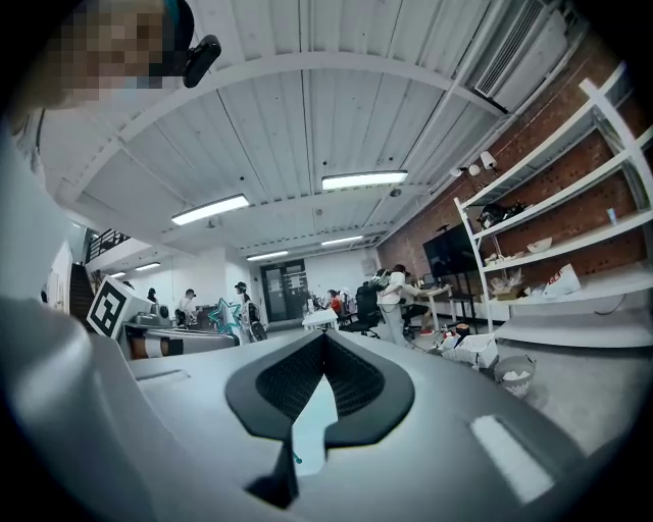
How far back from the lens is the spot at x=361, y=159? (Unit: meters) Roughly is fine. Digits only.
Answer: 2.0
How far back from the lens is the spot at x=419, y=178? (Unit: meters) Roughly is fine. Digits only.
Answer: 2.6
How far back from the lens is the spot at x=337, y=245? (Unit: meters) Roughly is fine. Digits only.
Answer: 4.8
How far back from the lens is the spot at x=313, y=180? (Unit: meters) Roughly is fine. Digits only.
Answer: 2.3
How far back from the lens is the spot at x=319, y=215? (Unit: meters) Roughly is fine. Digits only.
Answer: 3.4
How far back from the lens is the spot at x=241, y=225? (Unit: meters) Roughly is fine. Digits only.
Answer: 3.1
